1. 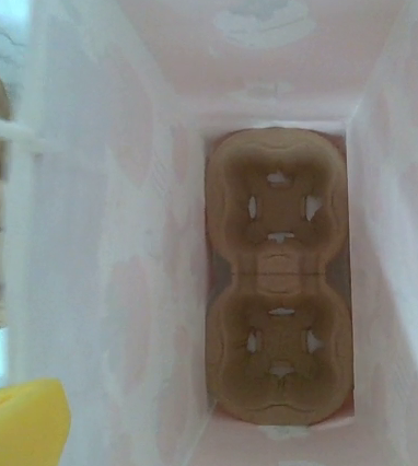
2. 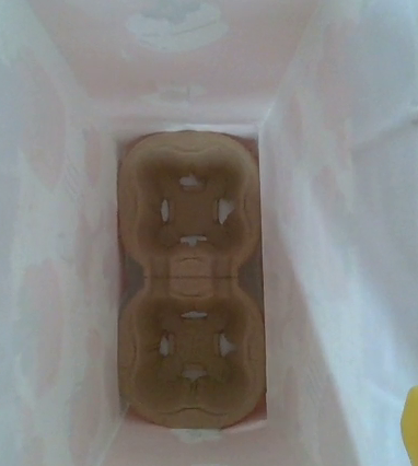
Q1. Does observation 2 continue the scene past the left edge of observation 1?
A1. no

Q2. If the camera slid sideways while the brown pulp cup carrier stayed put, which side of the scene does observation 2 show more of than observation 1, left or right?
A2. right

